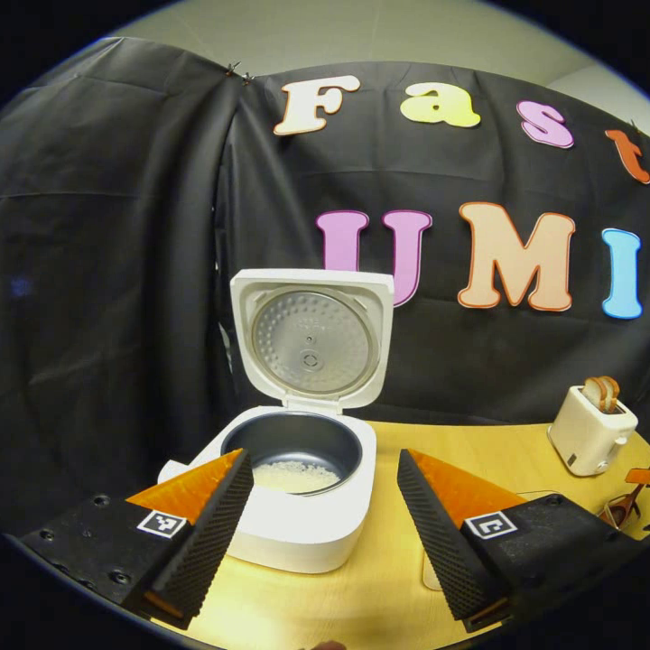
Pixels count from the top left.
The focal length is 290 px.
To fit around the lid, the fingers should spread 22.5 cm.
